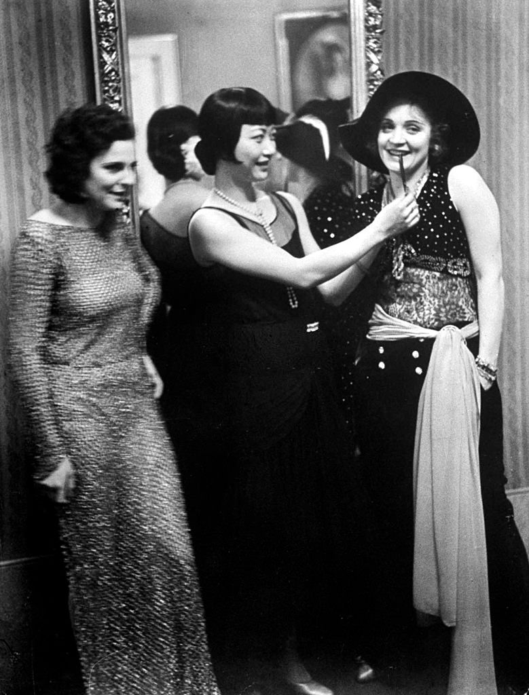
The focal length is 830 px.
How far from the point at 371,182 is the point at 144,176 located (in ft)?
2.18

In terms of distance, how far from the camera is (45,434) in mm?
2078

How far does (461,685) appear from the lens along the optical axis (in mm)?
2559

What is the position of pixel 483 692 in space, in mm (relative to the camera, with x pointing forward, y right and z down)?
(2566, 680, 1074)

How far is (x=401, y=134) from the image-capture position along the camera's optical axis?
240 centimetres

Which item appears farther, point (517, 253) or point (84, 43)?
point (517, 253)

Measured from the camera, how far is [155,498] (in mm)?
2238

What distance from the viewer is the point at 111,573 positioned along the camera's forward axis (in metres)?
2.20

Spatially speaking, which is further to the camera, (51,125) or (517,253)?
(517,253)

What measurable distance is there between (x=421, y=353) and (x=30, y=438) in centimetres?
114

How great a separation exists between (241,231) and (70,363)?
1.92 ft

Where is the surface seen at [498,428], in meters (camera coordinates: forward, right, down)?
(2.57, 0.73, 0.25)

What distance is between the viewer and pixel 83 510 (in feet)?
7.06

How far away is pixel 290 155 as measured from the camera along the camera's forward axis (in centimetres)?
232

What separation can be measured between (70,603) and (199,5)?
5.37 feet

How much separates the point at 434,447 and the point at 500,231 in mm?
687

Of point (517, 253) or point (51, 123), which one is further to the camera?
point (517, 253)

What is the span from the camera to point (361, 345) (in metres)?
2.44

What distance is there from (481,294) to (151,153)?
1.05 m

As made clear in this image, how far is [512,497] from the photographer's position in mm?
2639

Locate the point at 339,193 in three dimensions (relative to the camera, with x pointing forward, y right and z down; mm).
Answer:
(2379, 217, -443)
